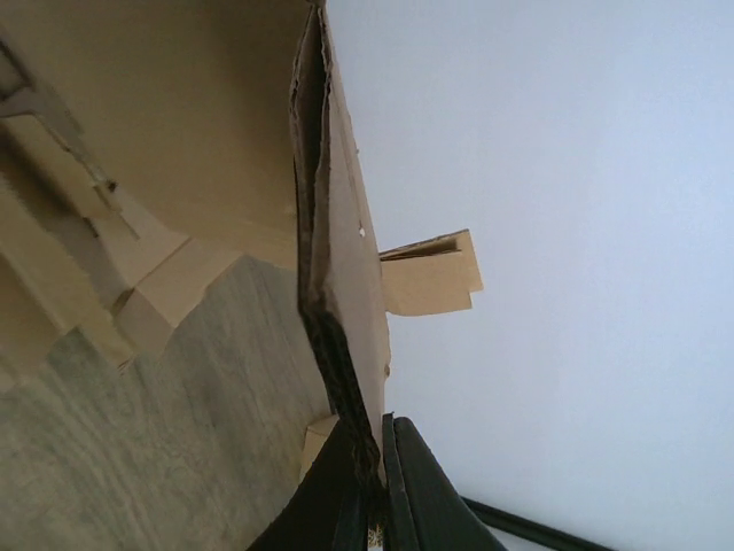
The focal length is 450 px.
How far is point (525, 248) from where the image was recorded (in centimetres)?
56.1

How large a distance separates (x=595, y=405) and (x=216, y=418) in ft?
1.761

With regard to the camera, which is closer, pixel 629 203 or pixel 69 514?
pixel 69 514

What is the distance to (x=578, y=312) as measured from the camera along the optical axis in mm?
580

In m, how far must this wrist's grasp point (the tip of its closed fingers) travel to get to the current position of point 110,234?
0.394

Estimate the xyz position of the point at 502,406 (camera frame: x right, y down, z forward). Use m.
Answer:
(0.216, 0.210, 0.738)

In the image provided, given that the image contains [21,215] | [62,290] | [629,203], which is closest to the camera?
[21,215]

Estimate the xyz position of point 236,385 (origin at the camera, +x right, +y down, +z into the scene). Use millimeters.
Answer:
(-186, 146, 618)

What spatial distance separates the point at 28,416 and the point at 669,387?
0.712m

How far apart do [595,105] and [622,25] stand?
7.0 centimetres

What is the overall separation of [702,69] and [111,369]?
24.07 inches

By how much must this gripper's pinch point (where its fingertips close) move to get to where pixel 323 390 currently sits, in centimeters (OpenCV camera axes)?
(-9.2, 17.9, 76.8)

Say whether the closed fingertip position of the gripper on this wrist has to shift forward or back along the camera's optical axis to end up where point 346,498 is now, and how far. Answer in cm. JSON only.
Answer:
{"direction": "back", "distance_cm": 3.4}

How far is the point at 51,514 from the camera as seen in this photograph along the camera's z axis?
40.3 cm

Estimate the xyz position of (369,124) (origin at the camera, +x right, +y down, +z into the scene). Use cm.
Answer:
(-0.2, -19.3, 56.0)

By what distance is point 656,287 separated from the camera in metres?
0.518

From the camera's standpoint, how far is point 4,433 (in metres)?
0.356

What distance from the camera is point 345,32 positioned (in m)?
0.511

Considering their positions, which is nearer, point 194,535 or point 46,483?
point 46,483

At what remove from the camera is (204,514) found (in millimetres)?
596

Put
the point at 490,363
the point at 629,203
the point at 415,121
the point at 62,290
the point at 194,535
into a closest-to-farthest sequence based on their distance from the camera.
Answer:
the point at 62,290 → the point at 629,203 → the point at 415,121 → the point at 194,535 → the point at 490,363

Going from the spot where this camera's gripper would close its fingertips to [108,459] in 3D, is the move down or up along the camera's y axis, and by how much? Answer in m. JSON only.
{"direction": "down", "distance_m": 0.147}

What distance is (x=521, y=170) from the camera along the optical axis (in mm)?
510

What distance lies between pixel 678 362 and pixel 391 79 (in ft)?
1.625

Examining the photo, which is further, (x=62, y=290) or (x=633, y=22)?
(x=633, y=22)

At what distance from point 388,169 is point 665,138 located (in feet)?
1.001

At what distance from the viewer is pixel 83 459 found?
0.423 m
